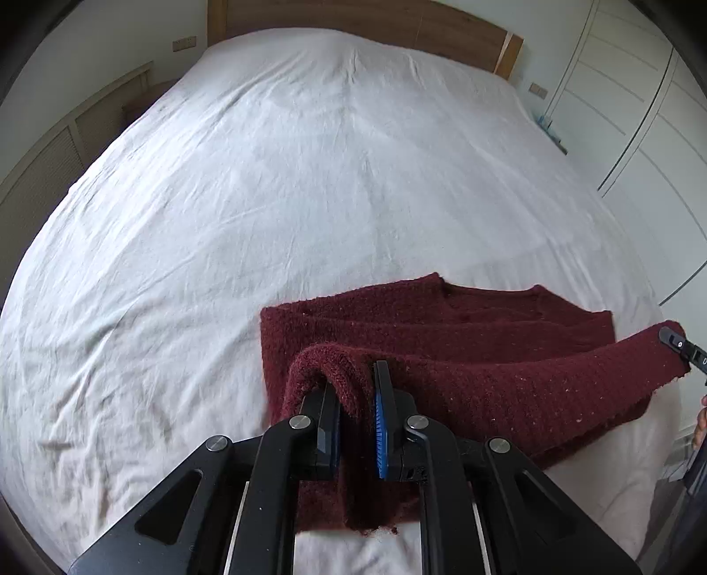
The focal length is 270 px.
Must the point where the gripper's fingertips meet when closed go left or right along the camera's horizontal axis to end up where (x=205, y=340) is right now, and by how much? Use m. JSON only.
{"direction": "left", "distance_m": 0.170}

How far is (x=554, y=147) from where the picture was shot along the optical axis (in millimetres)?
945

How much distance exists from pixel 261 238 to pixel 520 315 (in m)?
0.365

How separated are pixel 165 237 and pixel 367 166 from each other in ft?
1.197

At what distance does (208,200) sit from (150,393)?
12.09 inches

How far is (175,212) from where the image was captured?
1.162ft

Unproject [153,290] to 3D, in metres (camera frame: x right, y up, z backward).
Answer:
(-0.264, 0.014, -0.282)

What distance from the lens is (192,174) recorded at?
407 mm

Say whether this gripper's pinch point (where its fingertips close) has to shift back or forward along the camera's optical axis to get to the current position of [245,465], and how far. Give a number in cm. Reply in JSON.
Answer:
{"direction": "back", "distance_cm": 6.9}

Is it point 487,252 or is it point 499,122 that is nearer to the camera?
point 487,252

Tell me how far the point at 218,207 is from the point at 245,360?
25.2cm

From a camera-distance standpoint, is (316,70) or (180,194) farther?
(316,70)

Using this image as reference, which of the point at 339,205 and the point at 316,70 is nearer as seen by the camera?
the point at 339,205

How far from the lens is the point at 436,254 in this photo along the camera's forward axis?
375 millimetres

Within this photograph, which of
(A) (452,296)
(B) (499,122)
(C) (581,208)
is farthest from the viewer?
(B) (499,122)

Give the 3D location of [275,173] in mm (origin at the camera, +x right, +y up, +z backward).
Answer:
(-142, 218, -417)

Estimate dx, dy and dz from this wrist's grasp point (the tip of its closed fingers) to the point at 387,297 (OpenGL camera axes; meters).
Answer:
(0.032, 0.039, -0.166)

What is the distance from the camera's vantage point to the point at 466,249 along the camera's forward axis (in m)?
0.396

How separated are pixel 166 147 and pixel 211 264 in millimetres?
399

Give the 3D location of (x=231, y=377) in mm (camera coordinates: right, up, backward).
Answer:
(-132, -80, -256)

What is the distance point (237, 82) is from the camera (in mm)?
634

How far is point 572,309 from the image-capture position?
33.5 cm

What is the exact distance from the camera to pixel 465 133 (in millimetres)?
719

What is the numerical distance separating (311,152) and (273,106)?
0.914ft

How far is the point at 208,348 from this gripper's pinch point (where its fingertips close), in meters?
0.213

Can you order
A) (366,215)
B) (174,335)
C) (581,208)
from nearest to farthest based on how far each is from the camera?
(174,335) < (366,215) < (581,208)

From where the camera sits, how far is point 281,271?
0.331m
